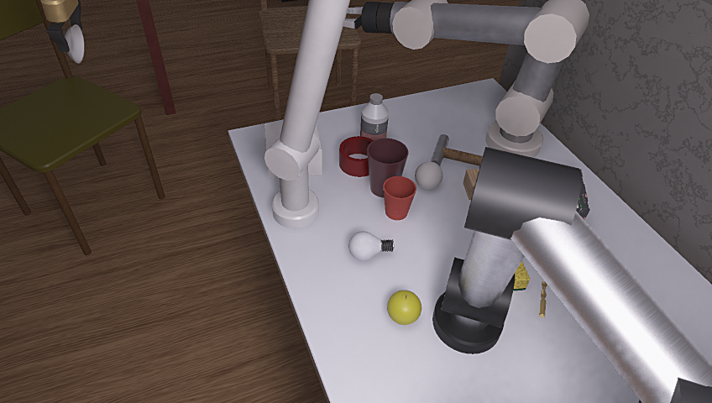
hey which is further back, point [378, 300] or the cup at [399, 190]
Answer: cup at [399, 190]
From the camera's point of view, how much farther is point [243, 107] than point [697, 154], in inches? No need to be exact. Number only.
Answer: 68
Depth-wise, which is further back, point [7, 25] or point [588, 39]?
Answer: point [7, 25]
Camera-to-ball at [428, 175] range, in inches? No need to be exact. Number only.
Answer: 47
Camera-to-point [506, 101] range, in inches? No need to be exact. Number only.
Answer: 49
